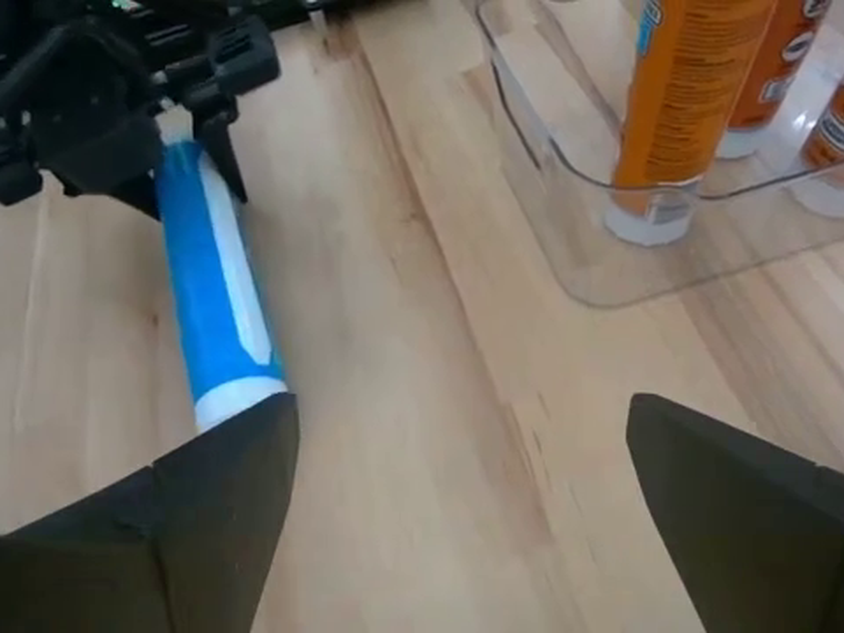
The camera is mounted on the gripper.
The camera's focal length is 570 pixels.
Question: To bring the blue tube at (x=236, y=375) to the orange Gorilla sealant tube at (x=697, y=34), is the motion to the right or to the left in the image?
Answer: right

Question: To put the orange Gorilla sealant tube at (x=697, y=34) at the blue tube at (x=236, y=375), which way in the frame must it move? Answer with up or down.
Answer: down

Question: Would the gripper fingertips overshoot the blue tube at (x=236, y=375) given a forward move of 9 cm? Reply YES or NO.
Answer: NO

